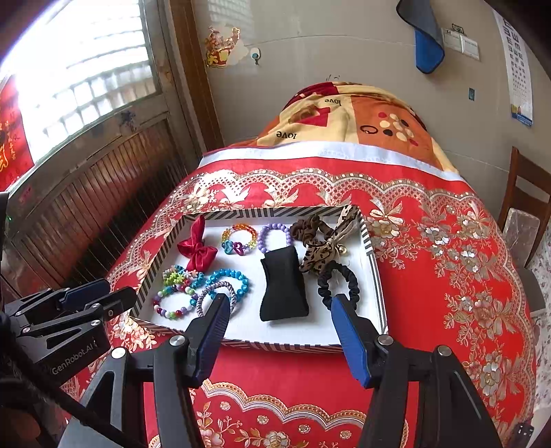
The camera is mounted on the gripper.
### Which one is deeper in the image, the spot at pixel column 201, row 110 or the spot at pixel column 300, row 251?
The spot at pixel column 201, row 110

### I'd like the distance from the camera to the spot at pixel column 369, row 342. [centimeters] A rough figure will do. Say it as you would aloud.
Seven centimetres

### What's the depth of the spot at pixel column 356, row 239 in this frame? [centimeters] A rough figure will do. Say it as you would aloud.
Thirty-three centimetres

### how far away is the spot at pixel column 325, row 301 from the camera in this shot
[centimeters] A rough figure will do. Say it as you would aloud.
Twenty-six centimetres

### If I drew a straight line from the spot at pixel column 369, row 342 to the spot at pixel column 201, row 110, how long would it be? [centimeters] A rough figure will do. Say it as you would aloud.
Ninety centimetres

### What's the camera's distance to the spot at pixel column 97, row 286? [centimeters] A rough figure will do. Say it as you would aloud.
Fifteen centimetres

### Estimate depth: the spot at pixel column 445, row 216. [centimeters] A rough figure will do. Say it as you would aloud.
Thirty-four centimetres

